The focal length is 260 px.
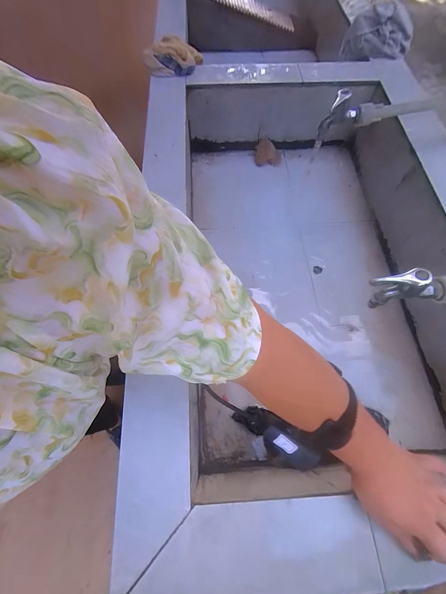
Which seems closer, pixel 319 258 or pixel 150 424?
pixel 150 424

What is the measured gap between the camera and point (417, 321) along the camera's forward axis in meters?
0.583

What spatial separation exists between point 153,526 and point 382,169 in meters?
0.895

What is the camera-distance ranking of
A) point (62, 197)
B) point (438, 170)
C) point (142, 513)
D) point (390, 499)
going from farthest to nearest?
point (438, 170) > point (142, 513) > point (390, 499) > point (62, 197)

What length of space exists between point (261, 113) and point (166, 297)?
81.0 centimetres

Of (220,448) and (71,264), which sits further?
(220,448)

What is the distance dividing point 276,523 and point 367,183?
84.3 centimetres

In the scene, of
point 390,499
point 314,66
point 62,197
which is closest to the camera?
point 62,197

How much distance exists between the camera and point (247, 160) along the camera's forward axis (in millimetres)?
863

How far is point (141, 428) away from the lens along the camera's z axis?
0.346m

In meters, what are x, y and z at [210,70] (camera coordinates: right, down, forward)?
(-0.032, -0.605, 0.686)

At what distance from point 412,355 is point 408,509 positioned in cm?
39.7

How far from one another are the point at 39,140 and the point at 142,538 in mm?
399

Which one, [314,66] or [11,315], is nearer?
[11,315]

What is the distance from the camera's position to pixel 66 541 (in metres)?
0.944

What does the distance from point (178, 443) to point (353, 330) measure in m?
0.477

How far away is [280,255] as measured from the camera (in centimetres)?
68.0

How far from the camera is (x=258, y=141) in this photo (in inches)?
32.25

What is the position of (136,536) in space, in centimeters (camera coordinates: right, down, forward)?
(-10.2, 28.1, 30.1)

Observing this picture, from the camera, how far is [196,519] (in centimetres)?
30.7

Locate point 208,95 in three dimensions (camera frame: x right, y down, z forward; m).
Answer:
(-0.042, -0.563, 0.715)

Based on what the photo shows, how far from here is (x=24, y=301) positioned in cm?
10.8

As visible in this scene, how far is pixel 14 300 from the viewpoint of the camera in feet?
0.344
